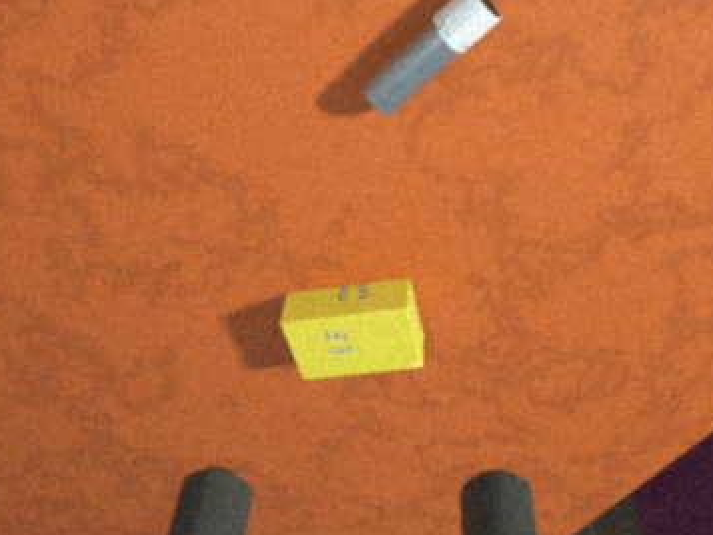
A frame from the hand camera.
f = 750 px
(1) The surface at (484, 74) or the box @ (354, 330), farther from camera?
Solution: The box @ (354, 330)
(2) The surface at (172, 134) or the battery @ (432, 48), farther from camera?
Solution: The surface at (172, 134)
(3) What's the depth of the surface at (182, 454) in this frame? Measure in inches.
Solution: Approx. 23.3 inches
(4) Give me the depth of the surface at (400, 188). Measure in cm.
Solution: Approx. 41.8 centimetres
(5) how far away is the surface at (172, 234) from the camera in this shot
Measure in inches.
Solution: Approx. 17.9 inches
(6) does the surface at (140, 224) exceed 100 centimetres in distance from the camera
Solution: No
